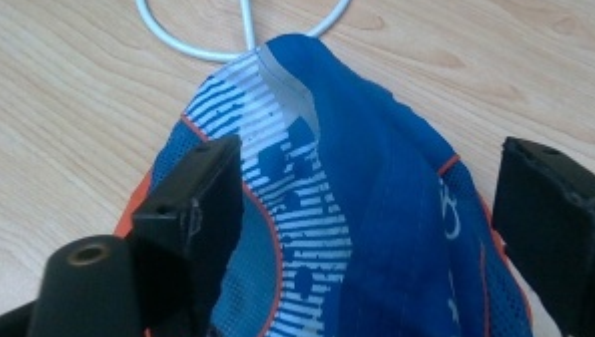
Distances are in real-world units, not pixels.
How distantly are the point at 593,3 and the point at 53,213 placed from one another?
0.325m

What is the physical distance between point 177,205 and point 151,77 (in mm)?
197

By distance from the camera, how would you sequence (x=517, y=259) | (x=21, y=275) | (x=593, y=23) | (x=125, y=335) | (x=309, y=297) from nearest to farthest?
(x=125, y=335) → (x=517, y=259) → (x=309, y=297) → (x=21, y=275) → (x=593, y=23)

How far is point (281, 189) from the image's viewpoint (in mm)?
172

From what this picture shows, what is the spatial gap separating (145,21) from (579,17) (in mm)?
260

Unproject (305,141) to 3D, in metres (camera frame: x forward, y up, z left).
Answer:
(0.168, 0.011, -0.003)

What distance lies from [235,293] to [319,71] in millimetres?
92

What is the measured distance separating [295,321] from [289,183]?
5.2 cm

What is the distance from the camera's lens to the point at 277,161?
6.61 inches

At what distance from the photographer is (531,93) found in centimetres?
22.8

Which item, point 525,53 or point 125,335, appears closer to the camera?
point 125,335

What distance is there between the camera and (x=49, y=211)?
0.733 feet

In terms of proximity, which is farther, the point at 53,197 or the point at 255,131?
the point at 53,197

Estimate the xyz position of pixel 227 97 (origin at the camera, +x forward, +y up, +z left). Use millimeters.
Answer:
(169, 28, 27)

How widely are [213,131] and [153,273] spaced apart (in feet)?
0.338

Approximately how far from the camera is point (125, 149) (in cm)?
23.3

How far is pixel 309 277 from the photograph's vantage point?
16.7cm

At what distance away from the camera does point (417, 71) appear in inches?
9.41

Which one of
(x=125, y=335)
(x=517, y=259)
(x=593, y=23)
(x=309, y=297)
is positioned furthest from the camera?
(x=593, y=23)

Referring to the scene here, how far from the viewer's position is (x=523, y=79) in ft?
0.762

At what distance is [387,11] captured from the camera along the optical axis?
0.838ft

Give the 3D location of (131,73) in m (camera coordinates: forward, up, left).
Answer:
(0.251, 0.054, 0.094)

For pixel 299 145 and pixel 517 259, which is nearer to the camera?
pixel 517 259
